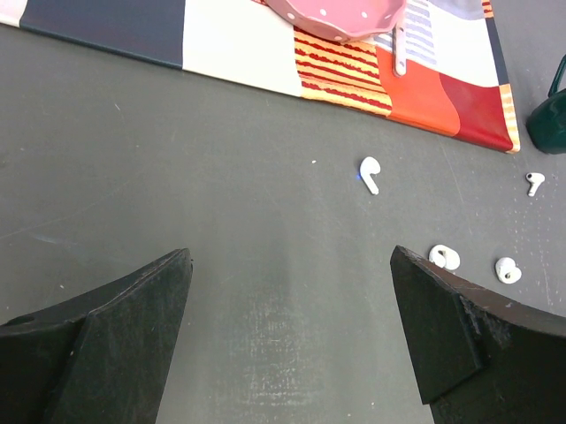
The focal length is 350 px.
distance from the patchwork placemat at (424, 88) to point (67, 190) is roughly thirteen inches
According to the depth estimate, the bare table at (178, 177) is nine inches from the camera.
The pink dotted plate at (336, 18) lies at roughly twelve inches from the camera.
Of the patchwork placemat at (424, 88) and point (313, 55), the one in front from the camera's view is point (313, 55).
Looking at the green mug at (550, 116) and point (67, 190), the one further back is the green mug at (550, 116).
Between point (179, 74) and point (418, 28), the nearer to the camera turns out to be point (179, 74).
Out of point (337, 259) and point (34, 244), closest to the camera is point (34, 244).
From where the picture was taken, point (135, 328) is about four inches away.
